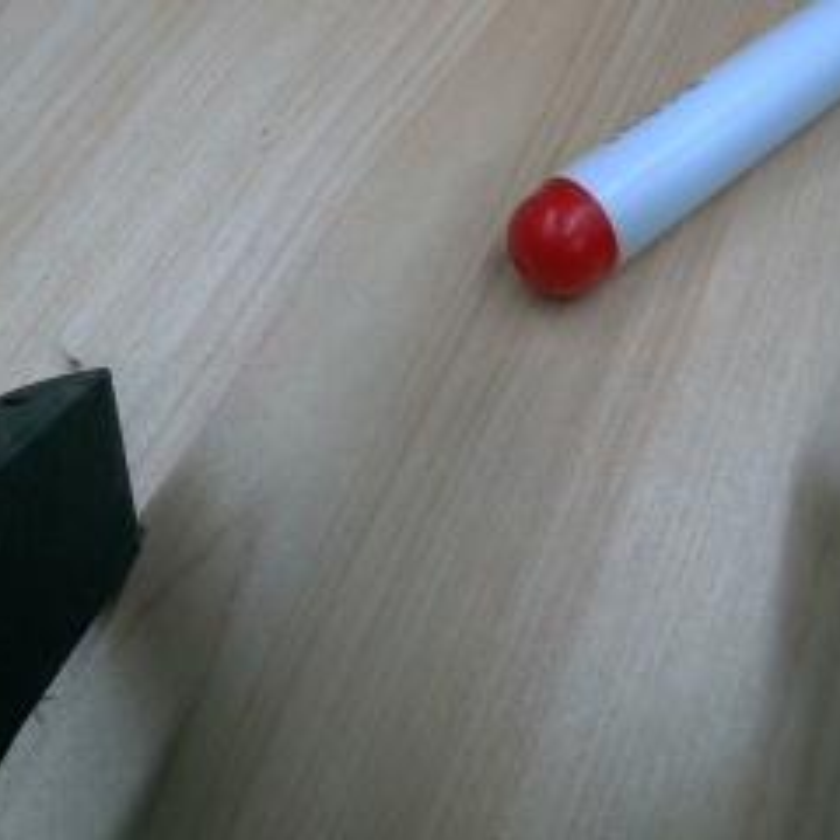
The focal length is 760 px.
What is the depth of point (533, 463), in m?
0.10
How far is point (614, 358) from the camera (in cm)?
10.5
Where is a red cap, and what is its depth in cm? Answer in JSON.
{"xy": [561, 236], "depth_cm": 9.7}
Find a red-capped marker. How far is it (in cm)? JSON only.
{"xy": [610, 201], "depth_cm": 9.8}
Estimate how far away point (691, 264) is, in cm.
11.1
